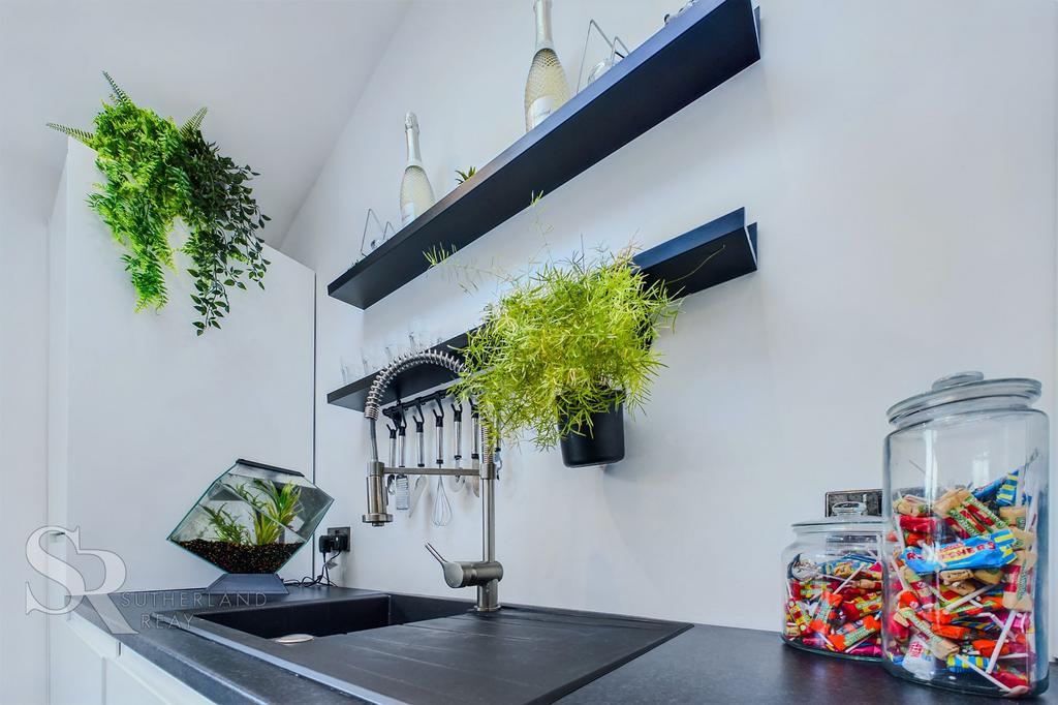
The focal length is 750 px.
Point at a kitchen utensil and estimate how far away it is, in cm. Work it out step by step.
Location: (457, 448)
Endpoints: (454, 401), (457, 491)
Span in pixels = √((457 - 454)² + (491 - 401)²) = 90 px
Physical span ≈ 21.4 cm
Depth = focal length · physical span / span in pixels = 750 · 21.4 / 90 = 178.3 cm
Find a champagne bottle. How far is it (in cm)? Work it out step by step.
Location: (413, 177)
Endpoints: (412, 113), (413, 219)
Span in pixels = √((413 - 412)² + (219 - 113)²) = 106 px
Physical span ≈ 27.9 cm
Depth = focal length · physical span / span in pixels = 750 · 27.9 / 106 = 197.4 cm
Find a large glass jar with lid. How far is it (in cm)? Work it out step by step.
Location: (968, 538)
Endpoints: (968, 372), (968, 691)
Span in pixels = 691 - 372 = 319 px
Physical span ≈ 32.6 cm
Depth = focal length · physical span / span in pixels = 750 · 32.6 / 319 = 76.6 cm
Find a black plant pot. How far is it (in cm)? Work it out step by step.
Location: (597, 439)
Endpoints: (566, 466), (623, 417)
Span in pixels = √((623 - 566)² + (466 - 417)²) = 75 px
Physical span ≈ 12.7 cm
Depth = focal length · physical span / span in pixels = 750 · 12.7 / 75 = 127.0 cm
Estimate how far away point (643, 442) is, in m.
1.35
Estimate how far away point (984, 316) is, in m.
0.95
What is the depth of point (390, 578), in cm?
200.4
